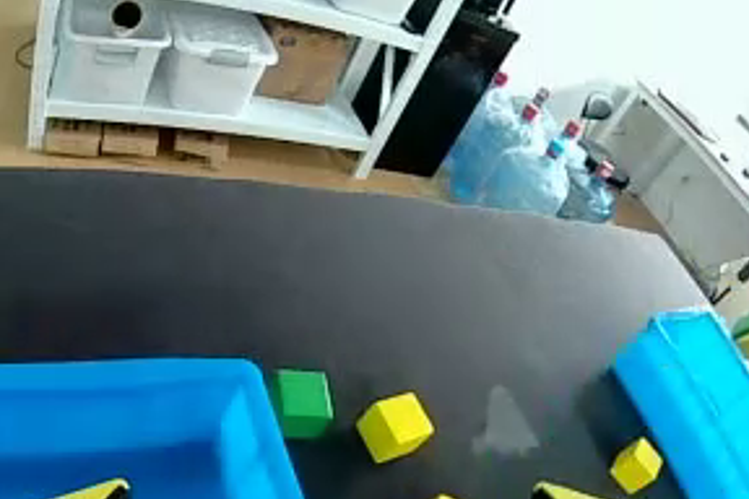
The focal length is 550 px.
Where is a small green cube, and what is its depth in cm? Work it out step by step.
Position in the image: (300, 396)
Edge pixels: (301, 370), (301, 437)
Apparent size = 437 - 370 = 67 px
True size ≈ 4.0 cm
Distance = focal length * true size / apparent size = 550 * 4.0 / 67 = 32.8 cm
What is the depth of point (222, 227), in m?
0.412
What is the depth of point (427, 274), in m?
0.474
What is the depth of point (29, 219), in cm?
34.1
